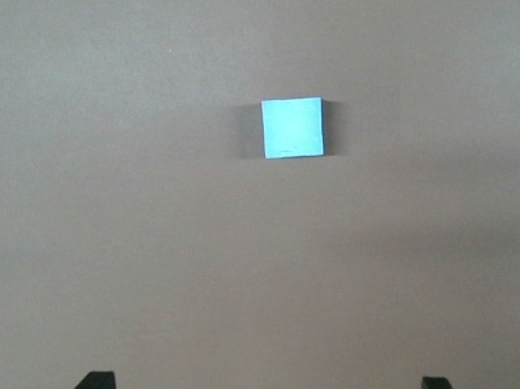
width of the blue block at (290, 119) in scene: 59 mm
